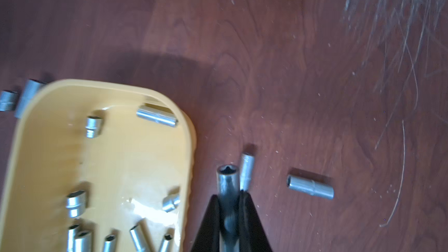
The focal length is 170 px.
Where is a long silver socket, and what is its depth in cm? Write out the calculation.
Pixel: (305, 185)
Edges: (286, 180), (333, 194)
Apparent size = √((333 − 286)² + (194 − 180)²) = 49 px
Real size ≈ 5.1 cm
Distance from the camera = focal length × real size ÷ apparent size = 170 × 5.1 ÷ 49 = 17.7 cm
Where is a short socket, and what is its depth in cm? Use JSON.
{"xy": [77, 198], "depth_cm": 20.3}
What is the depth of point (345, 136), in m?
0.207
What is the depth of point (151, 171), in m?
0.211
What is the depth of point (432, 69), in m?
0.207
